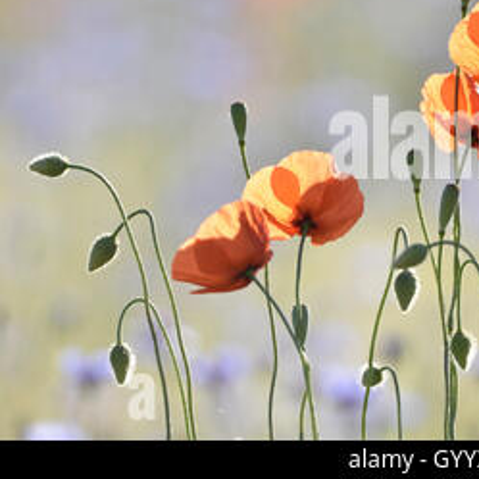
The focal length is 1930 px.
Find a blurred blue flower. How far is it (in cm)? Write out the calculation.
Position in the image: (52, 431)
Edges: (24, 431), (83, 431)
Span in pixels = 83 − 24 = 59 px
True span ≈ 3.6 cm
Depth = focal length × true span ÷ span in pixels = 1930 × 3.6 ÷ 59 = 117.8 cm
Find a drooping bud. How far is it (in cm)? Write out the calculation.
Position in the image: (447, 206)
Edges: (439, 233), (453, 183)
Span in pixels = √((453 − 439)² + (233 − 183)²) = 52 px
True span ≈ 2.0 cm
Depth = focal length × true span ÷ span in pixels = 1930 × 2.0 ÷ 52 = 74.2 cm
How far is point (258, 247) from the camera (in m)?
0.756
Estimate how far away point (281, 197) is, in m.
0.792
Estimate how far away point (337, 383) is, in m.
1.340
